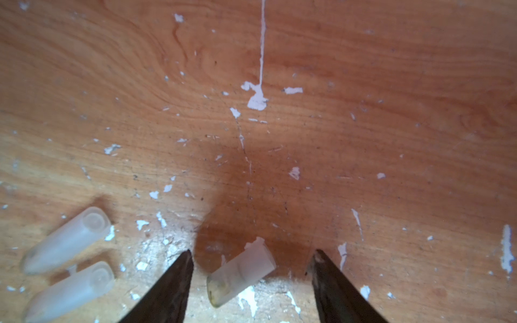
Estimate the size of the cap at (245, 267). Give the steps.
Real size: about 4.3 cm
Edge pixels: (208, 295), (269, 250)
Apparent size = sqrt((269 - 208)^2 + (295 - 250)^2) = 76 px
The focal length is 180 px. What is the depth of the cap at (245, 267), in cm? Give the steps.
Depth = focal length * real size / apparent size = 180 * 4.3 / 76 = 10.2 cm
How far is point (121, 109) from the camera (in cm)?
9.8
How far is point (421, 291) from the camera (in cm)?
10.9
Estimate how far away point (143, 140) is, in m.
0.100
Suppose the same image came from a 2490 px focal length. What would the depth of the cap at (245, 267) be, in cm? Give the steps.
Depth = focal length * real size / apparent size = 2490 * 4.3 / 76 = 140.9 cm
